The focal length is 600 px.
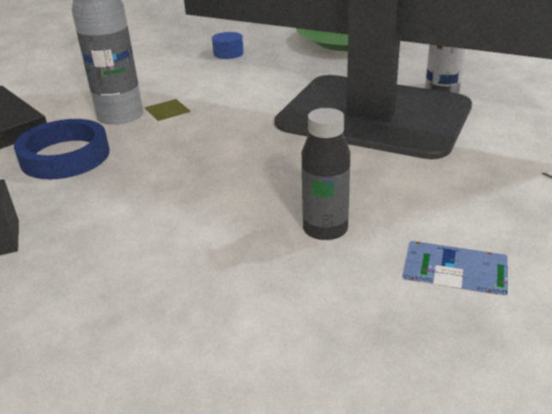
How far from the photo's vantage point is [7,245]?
55.6 cm

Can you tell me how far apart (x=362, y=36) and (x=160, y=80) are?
333mm

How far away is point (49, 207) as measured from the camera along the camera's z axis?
2.042 feet

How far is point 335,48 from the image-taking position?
0.95 metres

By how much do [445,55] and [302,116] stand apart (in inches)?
8.03

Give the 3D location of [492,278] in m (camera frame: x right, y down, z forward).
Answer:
(0.183, 0.060, 0.504)

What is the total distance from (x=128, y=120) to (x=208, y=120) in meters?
0.10

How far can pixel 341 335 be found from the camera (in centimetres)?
46.0

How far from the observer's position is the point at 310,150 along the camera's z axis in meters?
0.52

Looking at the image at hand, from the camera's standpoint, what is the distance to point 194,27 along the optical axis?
1.08 meters

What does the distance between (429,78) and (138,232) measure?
1.470ft

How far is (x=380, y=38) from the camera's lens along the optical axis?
0.67 meters

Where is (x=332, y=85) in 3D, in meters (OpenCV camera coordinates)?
(0.077, -0.165, 0.820)

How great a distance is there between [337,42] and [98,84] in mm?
409

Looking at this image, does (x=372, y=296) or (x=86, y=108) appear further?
(x=86, y=108)

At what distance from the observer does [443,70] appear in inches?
30.79

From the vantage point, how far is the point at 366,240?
0.56 m

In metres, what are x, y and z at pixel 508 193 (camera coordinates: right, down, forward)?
(0.237, -0.014, 0.608)

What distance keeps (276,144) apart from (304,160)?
194 mm
